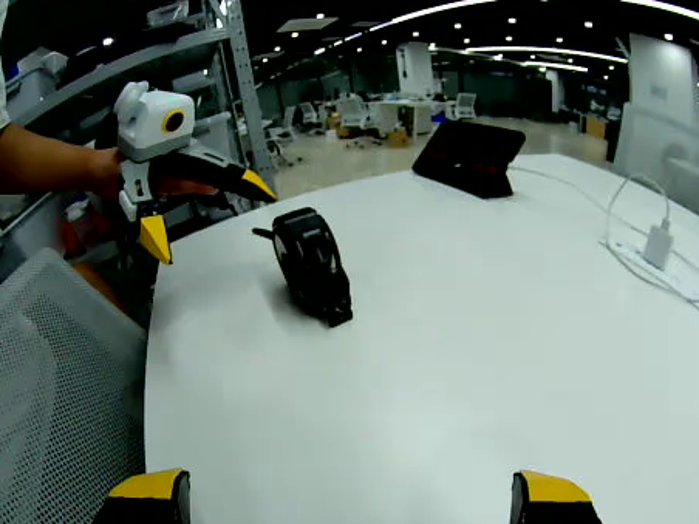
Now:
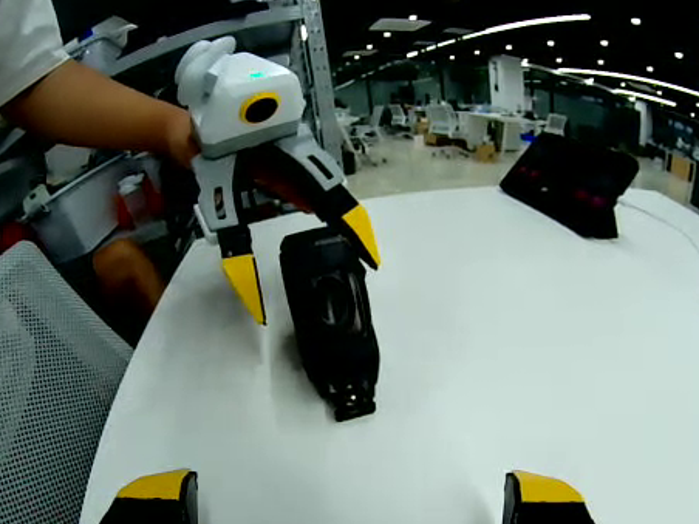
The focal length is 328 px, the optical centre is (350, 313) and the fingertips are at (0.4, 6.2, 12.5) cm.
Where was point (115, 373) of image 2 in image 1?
[137, 357]
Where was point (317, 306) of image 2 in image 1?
[310, 256]
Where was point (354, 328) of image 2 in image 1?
[332, 270]
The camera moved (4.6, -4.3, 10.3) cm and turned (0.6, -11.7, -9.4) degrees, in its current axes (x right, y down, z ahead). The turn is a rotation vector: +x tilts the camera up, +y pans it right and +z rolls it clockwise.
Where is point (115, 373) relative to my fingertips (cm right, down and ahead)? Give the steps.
Match in image 1: (137, 357)
Lens distortion: too large to triangulate
Depth by eye ≈ 25.0 cm
Right of the camera ≈ -22.4 cm
Down from the camera ≈ 5.7 cm
From the fingertips = (right, down, depth) - fingertips = (-22.4, 5.7, 25.0) - (0.4, 6.2, 12.5) = (-22.8, -0.5, 12.5) cm
Between the fingers? no
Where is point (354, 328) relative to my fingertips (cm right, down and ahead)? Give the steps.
Match in image 1: (332, 270)
Lens distortion: small
Corrected for the turn = (332, 270) rotated by (-0.6, 11.7, 9.4) degrees = (406, 276)
Shift in x = 406 - 354 = 52 px
Pixels from centre = 406 - 350 = 56 px
Depth = (focal length × move right - pixels from centre × move ahead) / shift = (328 × 4.6 - 56 × 10.3) / 52 = (1508.8 - 576.8) / 52 = 932 / 52 = 17.9 cm
Right of the camera = (x - centre x) × depth / focal length = (354 - 350) × 17.9 / 328 = 0.2 cm
Down from the camera = (y - centre y) × depth / focal length = (328 - 313) × 17.9 / 328 = 0.8 cm
From the fingertips = (right, down, depth) - fingertips = (0.2, 0.8, 17.9) - (0.4, 6.2, 12.5) = (-0.2, -5.4, 5.4) cm
Between the fingers? no
